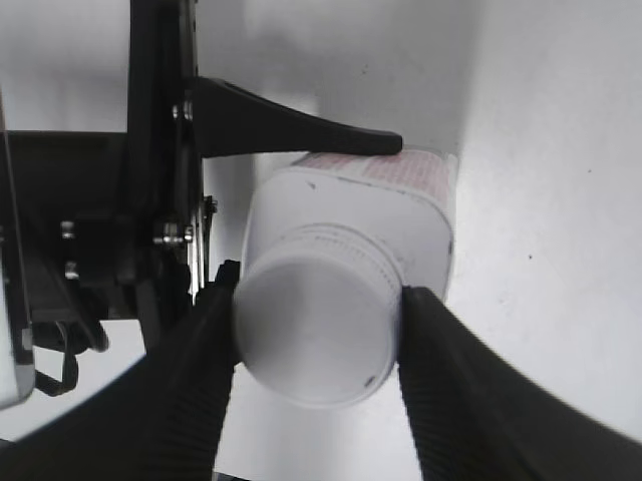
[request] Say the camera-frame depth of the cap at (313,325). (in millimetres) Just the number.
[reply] 106
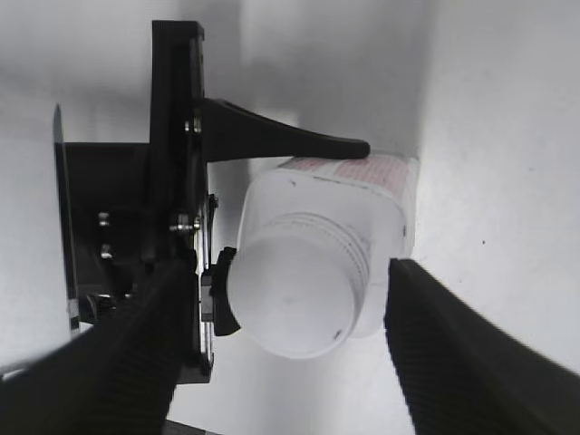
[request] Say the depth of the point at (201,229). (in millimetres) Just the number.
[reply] 200
